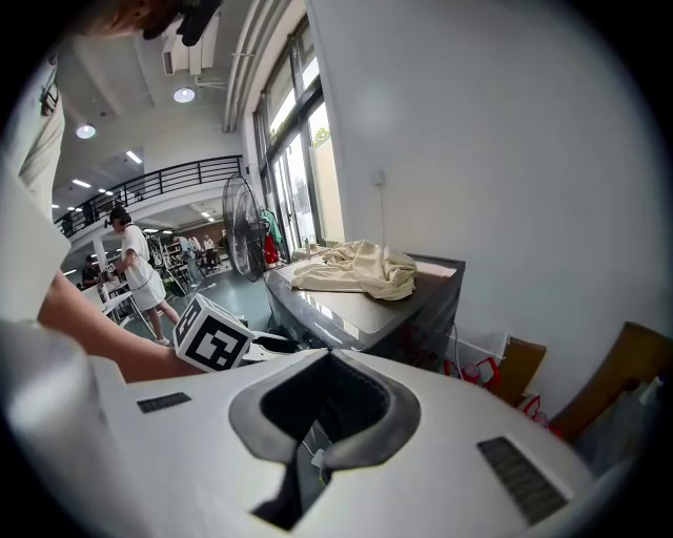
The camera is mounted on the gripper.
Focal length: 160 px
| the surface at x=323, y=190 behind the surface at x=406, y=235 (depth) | 1105 mm. |
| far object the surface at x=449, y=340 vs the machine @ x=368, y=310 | The surface at x=449, y=340. |
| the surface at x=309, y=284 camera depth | 417 mm. |
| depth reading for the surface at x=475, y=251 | 567 mm. |
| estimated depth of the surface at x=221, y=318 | 141 mm. |
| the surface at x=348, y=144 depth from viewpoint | 960 mm. |
